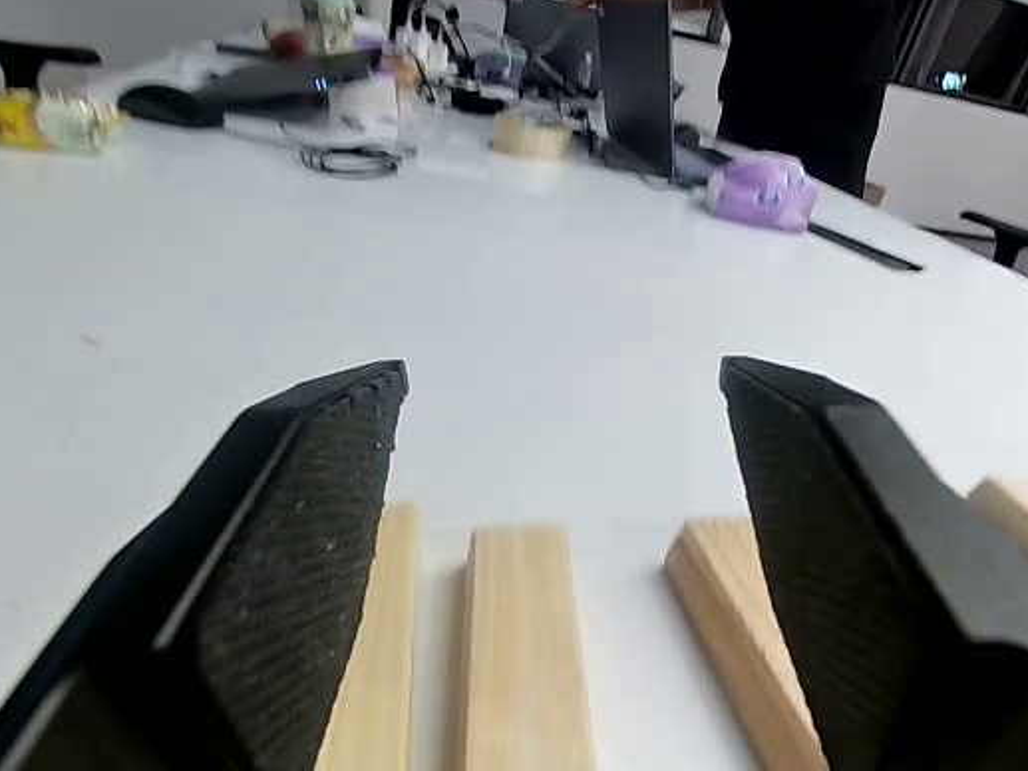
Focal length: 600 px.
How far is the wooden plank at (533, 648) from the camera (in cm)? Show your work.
Real span: about 3.3 cm
Edge pixels: (464, 648), (579, 648)
Span in pixels = 579 - 464 = 115 px
Distance = focal length * real span / span in pixels = 600 * 3.3 / 115 = 17.2 cm
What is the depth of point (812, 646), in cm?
7.1
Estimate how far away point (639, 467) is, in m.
0.287
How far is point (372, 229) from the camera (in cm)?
49.3
